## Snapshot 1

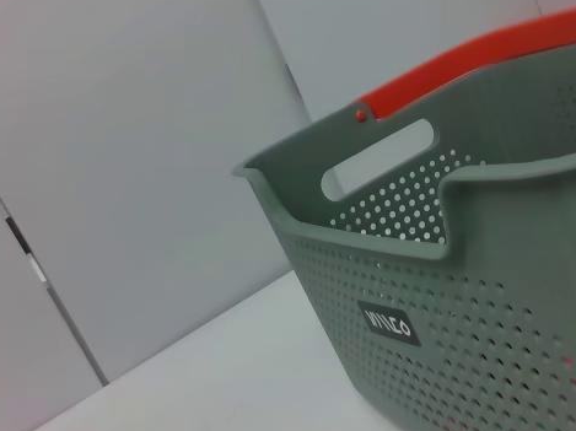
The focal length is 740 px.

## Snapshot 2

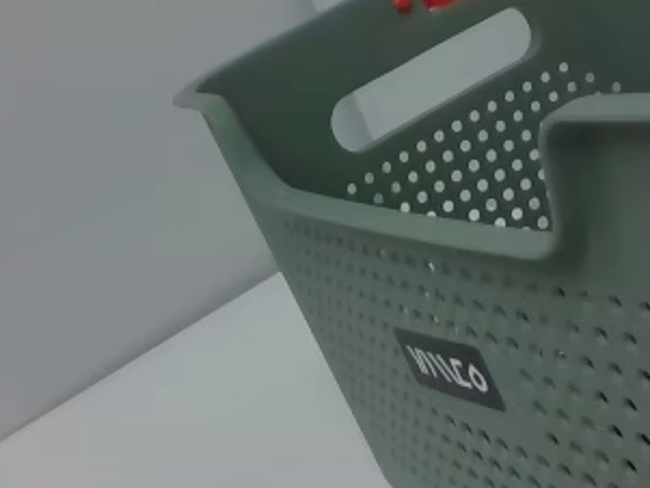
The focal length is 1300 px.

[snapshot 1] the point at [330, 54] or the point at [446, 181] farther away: the point at [330, 54]
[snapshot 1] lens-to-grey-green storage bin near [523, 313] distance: 30 cm
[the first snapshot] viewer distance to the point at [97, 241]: 86 cm
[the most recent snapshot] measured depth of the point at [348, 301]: 47 cm
